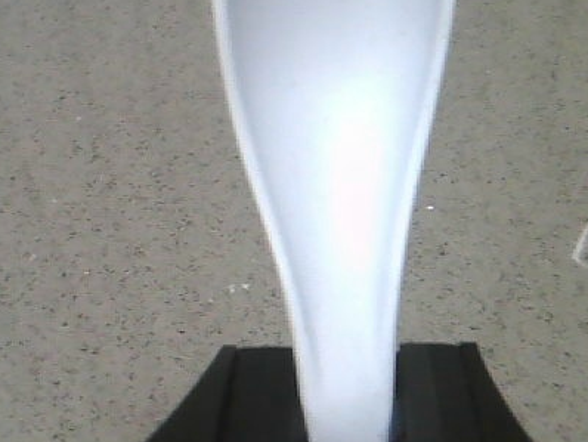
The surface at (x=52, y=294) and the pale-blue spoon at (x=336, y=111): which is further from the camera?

The surface at (x=52, y=294) is farther.

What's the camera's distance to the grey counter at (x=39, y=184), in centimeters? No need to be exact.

Somewhere near 50 centimeters.

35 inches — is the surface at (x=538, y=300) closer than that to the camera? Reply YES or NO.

YES.

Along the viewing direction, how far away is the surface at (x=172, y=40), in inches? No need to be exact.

Depth: 23 inches.

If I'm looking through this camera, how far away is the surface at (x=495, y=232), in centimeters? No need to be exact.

Somewhere near 46 centimeters.

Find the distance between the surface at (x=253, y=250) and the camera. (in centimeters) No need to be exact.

Around 46 centimeters.

